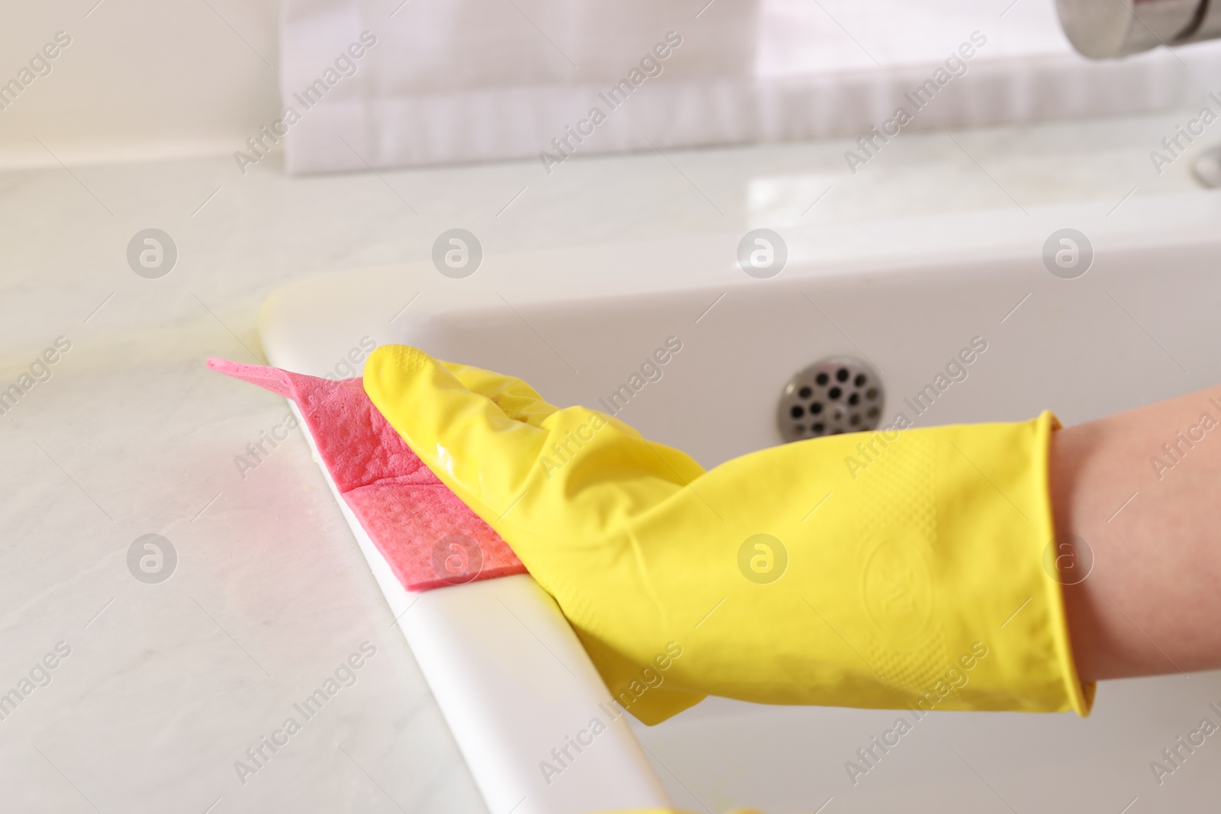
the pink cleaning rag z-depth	594 mm
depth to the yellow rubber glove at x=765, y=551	543 mm
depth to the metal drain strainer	774 mm
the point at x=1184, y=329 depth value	804 mm
